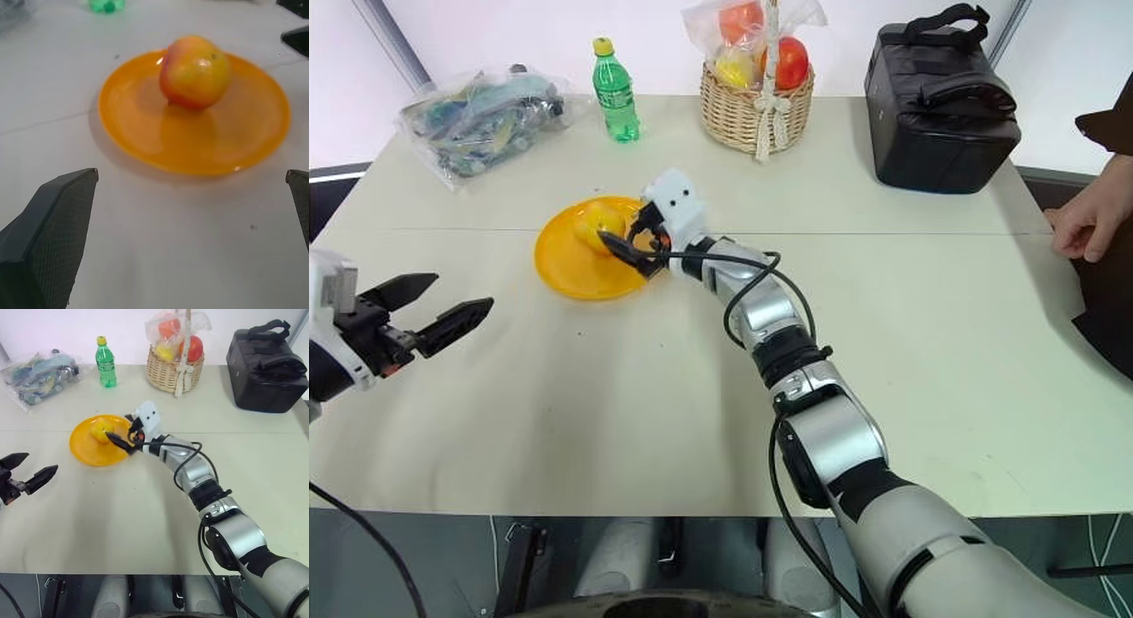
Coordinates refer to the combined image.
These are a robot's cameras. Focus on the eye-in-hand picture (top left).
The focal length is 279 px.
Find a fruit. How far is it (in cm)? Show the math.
Position in the image: (195, 70)
Endpoints: (162, 61), (228, 85)
Apparent size = √((228 - 162)² + (85 - 61)²) = 70 px
Actual size ≈ 7.0 cm
Distance from the camera = focal length × actual size / apparent size = 279 × 7.0 / 70 = 27.9 cm
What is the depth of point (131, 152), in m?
0.239
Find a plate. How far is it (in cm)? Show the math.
Position in the image: (252, 138)
Endpoints: (99, 108), (290, 118)
Apparent size = √((290 - 99)² + (118 - 108)²) = 191 px
Actual size ≈ 19.2 cm
Distance from the camera = focal length × actual size / apparent size = 279 × 19.2 / 191 = 28.0 cm
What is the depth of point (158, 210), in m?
0.224
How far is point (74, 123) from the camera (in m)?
0.291
